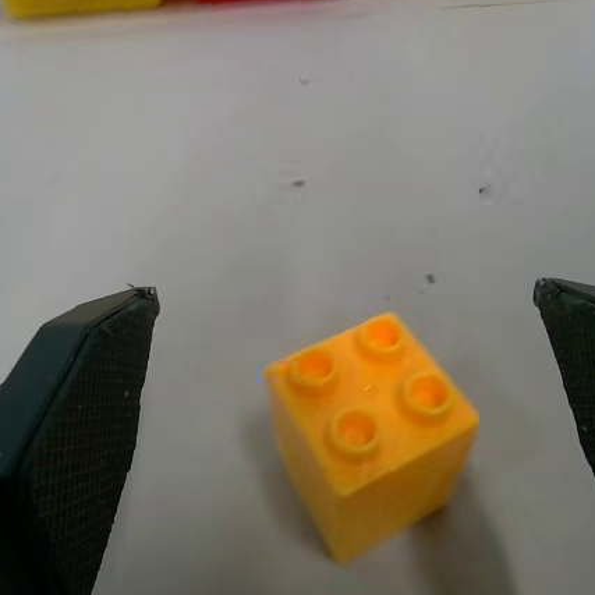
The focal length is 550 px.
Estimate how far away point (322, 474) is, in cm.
10.0
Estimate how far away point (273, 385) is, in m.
0.111
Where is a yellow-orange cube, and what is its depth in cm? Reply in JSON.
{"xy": [376, 428], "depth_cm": 10.2}
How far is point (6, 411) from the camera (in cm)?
6.1
